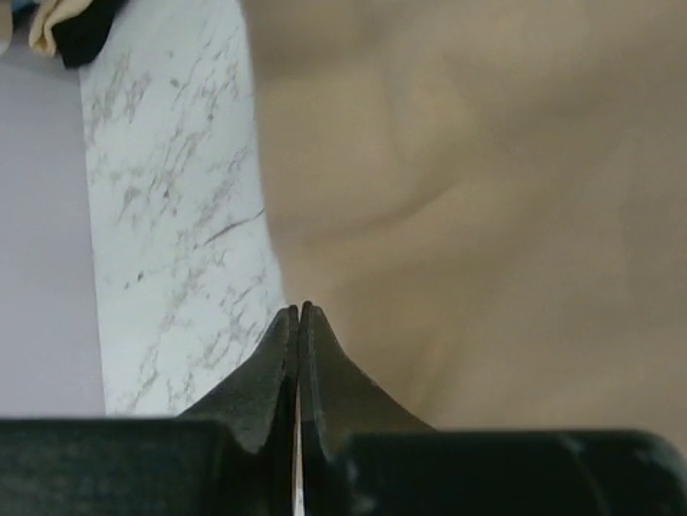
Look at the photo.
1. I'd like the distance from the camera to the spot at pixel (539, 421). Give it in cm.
The spot at pixel (539, 421) sits about 16.1 centimetres away.
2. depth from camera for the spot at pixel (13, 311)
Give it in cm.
Close to 43.7 centimetres.
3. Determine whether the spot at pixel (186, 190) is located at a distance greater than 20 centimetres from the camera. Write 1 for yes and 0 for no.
1
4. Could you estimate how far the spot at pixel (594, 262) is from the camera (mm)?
I'd say 154 millimetres.
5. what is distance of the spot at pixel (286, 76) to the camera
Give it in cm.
21.6 centimetres or so.
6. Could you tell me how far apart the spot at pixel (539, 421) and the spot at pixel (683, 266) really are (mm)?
It comes to 55 millimetres.
